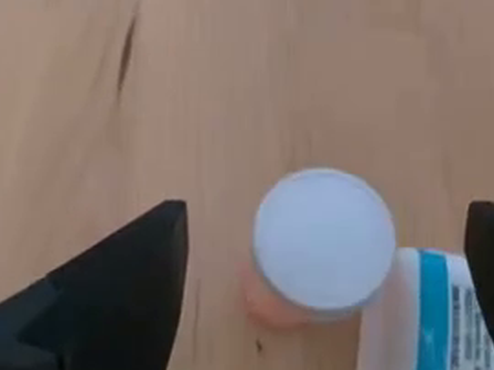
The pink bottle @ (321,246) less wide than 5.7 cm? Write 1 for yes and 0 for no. 1
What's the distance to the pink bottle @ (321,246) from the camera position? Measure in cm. 10.5 cm
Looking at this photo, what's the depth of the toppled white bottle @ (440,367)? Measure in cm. 12.1 cm
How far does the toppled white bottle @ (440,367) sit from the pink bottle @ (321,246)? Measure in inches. 1.6 in
